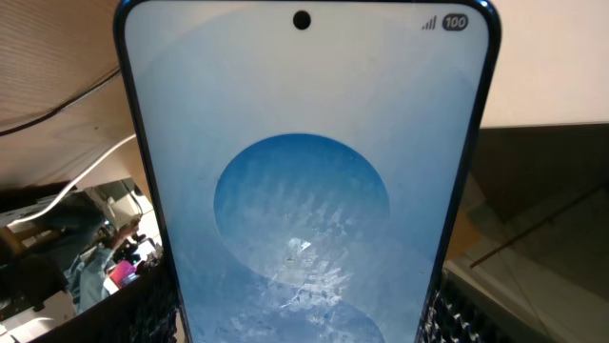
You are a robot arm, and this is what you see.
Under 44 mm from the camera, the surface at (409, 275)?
Nope
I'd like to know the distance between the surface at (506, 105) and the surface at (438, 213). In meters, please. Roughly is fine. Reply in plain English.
In the real scene, the surface at (506, 105) and the surface at (438, 213) are separated by 0.52 m, point to point.
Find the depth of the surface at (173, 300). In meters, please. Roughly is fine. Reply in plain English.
In camera coordinates, the surface at (173, 300) has a depth of 0.09 m.
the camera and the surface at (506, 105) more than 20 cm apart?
Yep
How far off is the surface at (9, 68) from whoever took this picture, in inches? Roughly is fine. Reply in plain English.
The distance between the lens and the surface at (9, 68) is 10 in.
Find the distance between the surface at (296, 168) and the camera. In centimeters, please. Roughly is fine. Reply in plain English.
The depth of the surface at (296, 168) is 7 cm.
